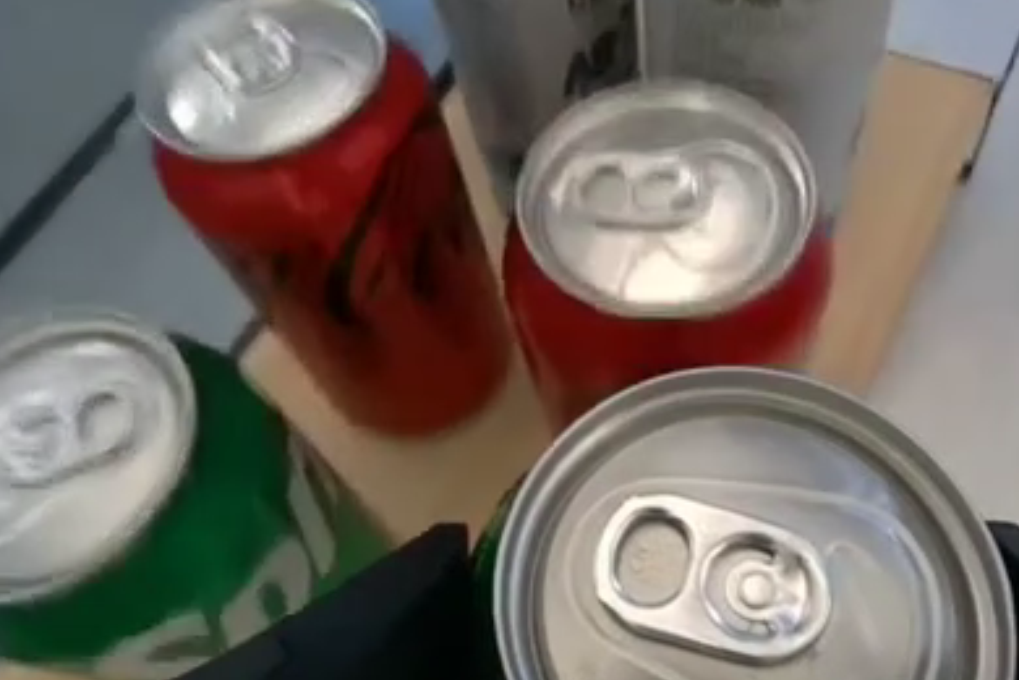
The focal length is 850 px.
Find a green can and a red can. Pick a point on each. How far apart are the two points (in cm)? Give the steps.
Green can: at (116, 508), depth: about 13.2 cm
Red can: at (667, 262), depth: about 14.8 cm
Offset in the image plane: about 9.7 cm
Depth offset = 14.8 - 13.2 = 1.6 cm
Straight-line distance = sqrt(offset in the image plane^2 + depth offset^2) = sqrt(9.7^2 + 1.6^2) = 9.8 cm
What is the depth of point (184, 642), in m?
0.15
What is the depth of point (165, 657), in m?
0.15
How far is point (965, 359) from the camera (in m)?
0.32
